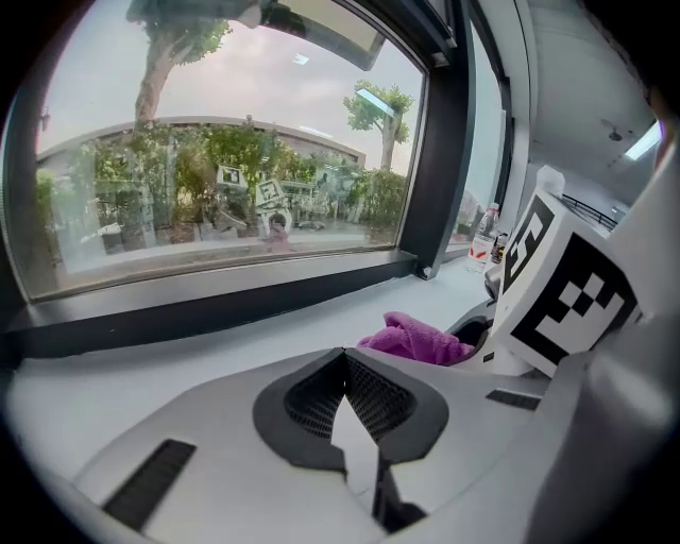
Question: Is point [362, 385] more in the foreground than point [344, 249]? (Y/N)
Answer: Y

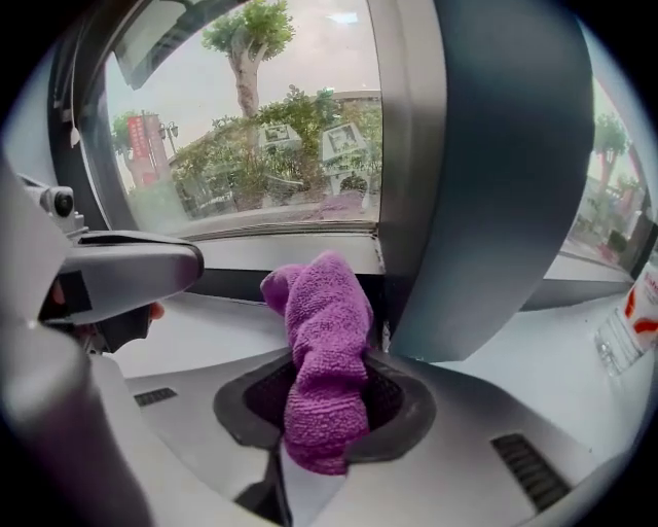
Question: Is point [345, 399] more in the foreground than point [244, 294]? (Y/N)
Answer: Y

